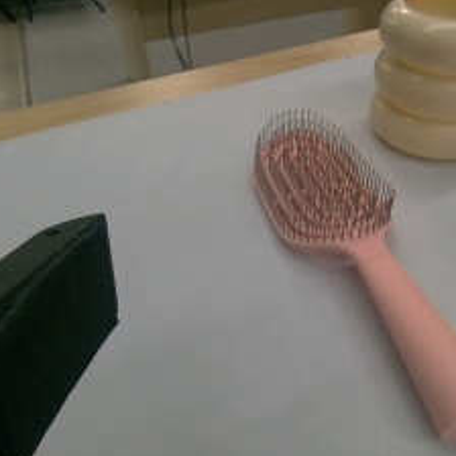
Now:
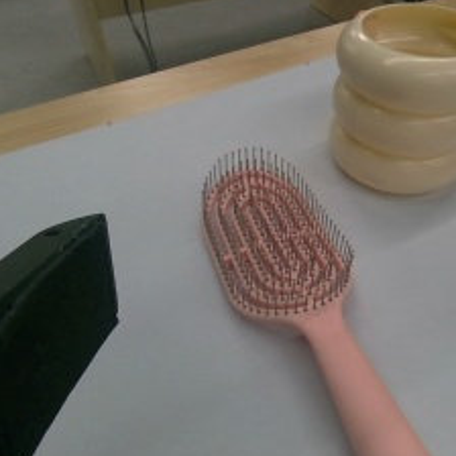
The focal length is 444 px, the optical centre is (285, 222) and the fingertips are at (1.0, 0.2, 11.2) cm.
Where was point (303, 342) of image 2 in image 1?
[349, 271]
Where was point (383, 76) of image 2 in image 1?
[423, 41]
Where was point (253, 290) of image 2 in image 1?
[302, 225]
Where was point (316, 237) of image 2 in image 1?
[359, 185]
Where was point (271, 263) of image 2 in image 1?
[318, 205]
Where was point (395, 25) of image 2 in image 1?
[433, 7]
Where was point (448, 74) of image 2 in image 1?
out of view
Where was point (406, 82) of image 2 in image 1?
[444, 46]
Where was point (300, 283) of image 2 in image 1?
[344, 219]
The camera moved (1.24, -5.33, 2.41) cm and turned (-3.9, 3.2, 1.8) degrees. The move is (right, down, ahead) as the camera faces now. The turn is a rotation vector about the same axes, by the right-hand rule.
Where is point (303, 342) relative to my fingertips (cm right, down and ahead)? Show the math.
In image 1: (349, 271)
Lens distortion: small
With the camera's turn undone = (349, 271) rotated by (3.9, -3.2, -1.8) degrees = (325, 239)
Shift in y = 239 - 342 = -103 px
Pixels from centre = 239 - 222 = 17 px
Depth = (focal length * move down - pixels from centre * move ahead) / shift = (444 * (-5.33) - 17 * 2.41) / (-103) = (-2366.52 - 40.97) / (-103) = -2407.49 / (-103) = 23.4 cm
Right of the camera = (x - centre x) * depth / focal length = (303 - 285) * 23.4 / 444 = 0.9 cm
Down from the camera = (y - centre y) * depth / focal length = (342 - 222) * 23.4 / 444 = 6.3 cm
From the fingertips = (right, down, depth) - fingertips = (0.9, 6.3, 23.4) - (1.0, 0.2, 11.2) = (-0.1, 6.1, 12.2) cm
Is that point where the fingertips would close? no
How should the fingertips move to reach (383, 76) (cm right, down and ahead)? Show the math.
In image 1: (423, 41)
Lens distortion: small
With the camera's turn undone = (423, 41) rotated by (3.9, -3.2, -1.8) degrees = (394, 4)
Shift in y = 4 - 76 = -72 px
Pixels from centre = 4 - 222 = -218 px
Depth = (focal length * move down - pixels from centre * move ahead) / shift = (444 * (-5.33) - (-218) * 2.41) / (-72) = (-2366.52 - (-525.38)) / (-72) = -1841.14 / (-72) = 25.6 cm
Right of the camera = (x - centre x) * depth / focal length = (383 - 285) * 25.6 / 444 = 5.7 cm
Down from the camera = (y - centre y) * depth / focal length = (76 - 222) * 25.6 / 444 = -8.4 cm
From the fingertips = (right, down, depth) - fingertips = (5.7, -8.4, 25.6) - (1.0, 0.2, 11.2) = (4.7, -8.6, 14.4) cm
Is that point where the fingertips would close? no
